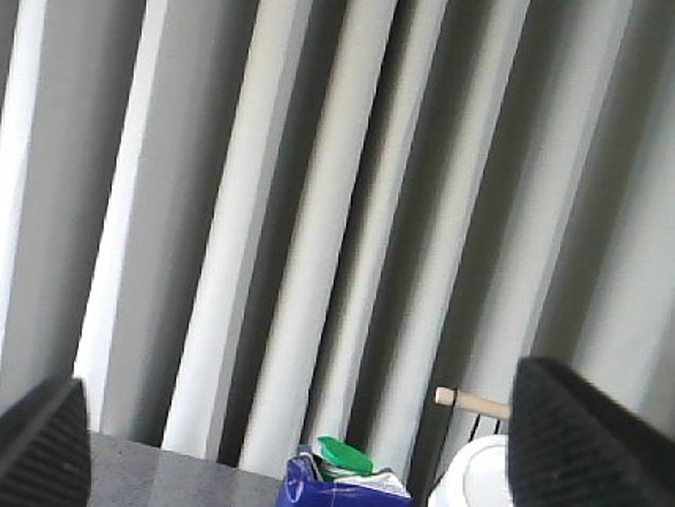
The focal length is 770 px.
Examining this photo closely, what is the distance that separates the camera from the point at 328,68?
29.24 inches

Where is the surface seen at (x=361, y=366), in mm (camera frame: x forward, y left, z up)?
(804, -24, -116)

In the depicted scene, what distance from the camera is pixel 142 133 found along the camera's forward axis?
72.8cm

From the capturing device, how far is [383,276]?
775 millimetres

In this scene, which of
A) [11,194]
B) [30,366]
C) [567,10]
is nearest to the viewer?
[567,10]

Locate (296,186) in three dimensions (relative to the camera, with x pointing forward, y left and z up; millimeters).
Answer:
(777, 41, 68)

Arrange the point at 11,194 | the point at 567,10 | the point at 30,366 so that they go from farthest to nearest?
the point at 30,366 → the point at 11,194 → the point at 567,10

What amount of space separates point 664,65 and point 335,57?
0.301m

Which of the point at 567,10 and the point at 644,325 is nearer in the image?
the point at 567,10

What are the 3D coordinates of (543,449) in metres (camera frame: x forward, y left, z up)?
(0.104, -0.027, -0.026)

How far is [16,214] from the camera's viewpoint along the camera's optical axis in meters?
0.752

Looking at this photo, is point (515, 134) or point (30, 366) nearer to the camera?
point (515, 134)

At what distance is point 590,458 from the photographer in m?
0.091

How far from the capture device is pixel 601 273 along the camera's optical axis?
767 mm

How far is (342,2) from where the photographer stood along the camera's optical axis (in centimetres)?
72.5

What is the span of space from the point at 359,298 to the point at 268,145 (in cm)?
17.6

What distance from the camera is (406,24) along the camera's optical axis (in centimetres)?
70.1

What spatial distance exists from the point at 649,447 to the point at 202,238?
0.739 metres

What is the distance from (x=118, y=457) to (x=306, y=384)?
0.198 m

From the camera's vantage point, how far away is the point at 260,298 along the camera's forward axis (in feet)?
2.603

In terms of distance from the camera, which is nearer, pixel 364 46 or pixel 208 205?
pixel 364 46

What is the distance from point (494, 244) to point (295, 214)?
20.1 cm

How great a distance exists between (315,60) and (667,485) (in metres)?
0.696
